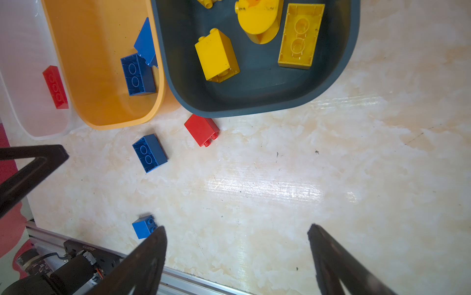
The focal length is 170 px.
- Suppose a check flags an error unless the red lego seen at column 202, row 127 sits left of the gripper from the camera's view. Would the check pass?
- Yes
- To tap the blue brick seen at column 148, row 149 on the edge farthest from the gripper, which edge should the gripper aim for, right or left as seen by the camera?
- Left
